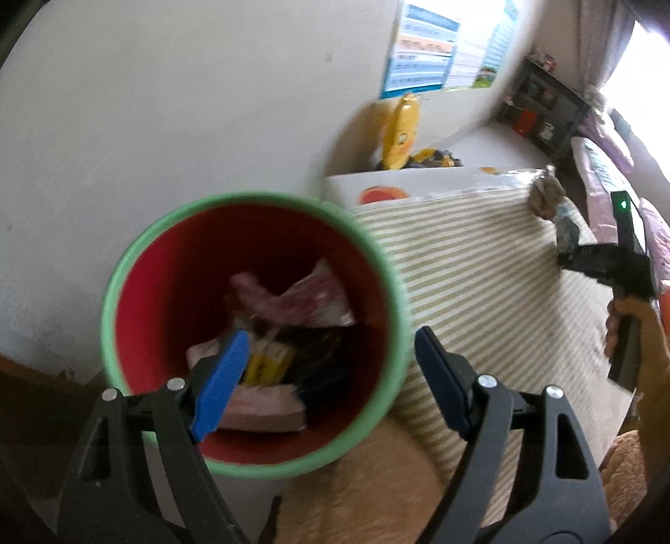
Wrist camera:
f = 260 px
### Guess how far the poster @ (423, 62) is from the lens. Measure in centimeters. Tell me briefly.
55.4 cm, roughly.

### What is the Euclidean distance between the yellow duck toy @ (401, 134) and the bin @ (125, 275), in centimeters? Tell me briefly.
About 66.2 cm apart.

### How much more depth does the point at (412, 166) have than the bin @ (125, 275), in centimeters? Tell me briefly.
That's about 61.8 cm.

### In this picture, how far from the camera is the yellow packet @ (268, 364), in centimeters? Tell me briefly.
About 27.1 cm from the camera.

### Where along the depth axis is the pink bag @ (302, 301), counting from the camera, in centimeters? Tell me briefly.
Depth: 27.9 cm.

